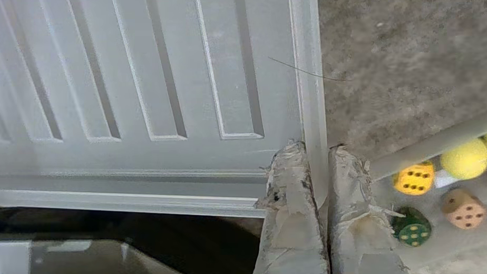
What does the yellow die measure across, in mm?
61 millimeters.
